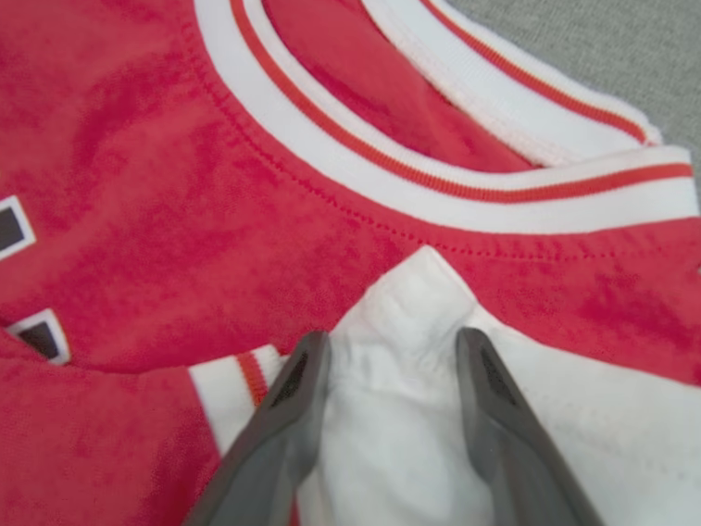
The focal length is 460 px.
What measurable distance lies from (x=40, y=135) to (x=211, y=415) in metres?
0.076

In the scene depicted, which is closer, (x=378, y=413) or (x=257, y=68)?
(x=378, y=413)

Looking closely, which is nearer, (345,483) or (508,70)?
(345,483)

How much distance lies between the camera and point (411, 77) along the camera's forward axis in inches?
4.32

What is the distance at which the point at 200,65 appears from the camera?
113 millimetres

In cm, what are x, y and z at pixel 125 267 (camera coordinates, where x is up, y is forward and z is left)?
(-0.1, 10.2, 4.8)

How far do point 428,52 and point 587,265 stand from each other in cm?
6.3

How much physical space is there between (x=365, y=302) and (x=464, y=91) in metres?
0.055

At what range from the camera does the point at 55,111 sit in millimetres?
111

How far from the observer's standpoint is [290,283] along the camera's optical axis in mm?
101

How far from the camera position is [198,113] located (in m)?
0.111

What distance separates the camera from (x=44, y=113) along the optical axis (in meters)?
0.111

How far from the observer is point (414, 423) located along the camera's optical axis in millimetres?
90

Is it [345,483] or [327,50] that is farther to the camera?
[327,50]

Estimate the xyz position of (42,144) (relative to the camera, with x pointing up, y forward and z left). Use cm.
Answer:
(2.7, 11.0, 7.1)

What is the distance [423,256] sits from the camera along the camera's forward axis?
9.8cm

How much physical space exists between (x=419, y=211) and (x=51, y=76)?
9.3 cm

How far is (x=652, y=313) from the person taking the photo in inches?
3.75

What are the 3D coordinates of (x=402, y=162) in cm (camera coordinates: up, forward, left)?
(2.3, 10.5, -1.2)

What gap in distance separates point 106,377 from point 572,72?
0.134m

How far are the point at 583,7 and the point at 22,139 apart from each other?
0.155m
